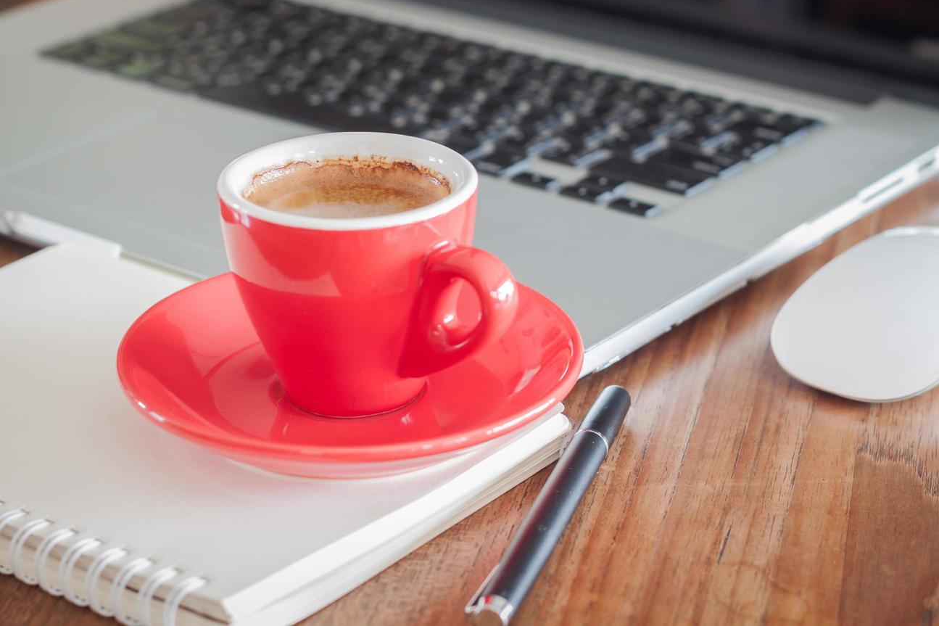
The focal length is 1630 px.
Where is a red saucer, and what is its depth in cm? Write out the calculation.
Pixel: (278, 437)
Edges: (122, 382), (563, 394)
Size in the image = sqrt((563 - 122)^2 + (394 - 382)^2) = 441 px
Actual size: about 10.2 cm
Distance from the camera = focal length * actual size / size in the image = 1630 * 10.2 / 441 = 37.7 cm
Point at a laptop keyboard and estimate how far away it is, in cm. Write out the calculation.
Pixel: (444, 96)
Edges: (45, 53), (812, 128)
Size in the image = sqrt((812 - 45)^2 + (128 - 53)^2) = 771 px
Actual size: about 28.1 cm
Distance from the camera = focal length * actual size / size in the image = 1630 * 28.1 / 771 = 59.4 cm
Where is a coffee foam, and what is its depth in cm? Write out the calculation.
Pixel: (347, 188)
Edges: (241, 194), (450, 183)
Size in the image = sqrt((450 - 241)^2 + (194 - 183)^2) = 209 px
Actual size: about 4.9 cm
Distance from the camera = focal length * actual size / size in the image = 1630 * 4.9 / 209 = 38.2 cm
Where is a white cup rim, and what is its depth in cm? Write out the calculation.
Pixel: (346, 149)
Edges: (219, 180), (476, 171)
Size in the image = sqrt((476 - 219)^2 + (180 - 171)^2) = 257 px
Actual size: about 6.0 cm
Distance from the camera = focal length * actual size / size in the image = 1630 * 6.0 / 257 = 38.1 cm
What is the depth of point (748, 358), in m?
0.44
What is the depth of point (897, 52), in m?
0.60
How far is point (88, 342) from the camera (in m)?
0.41
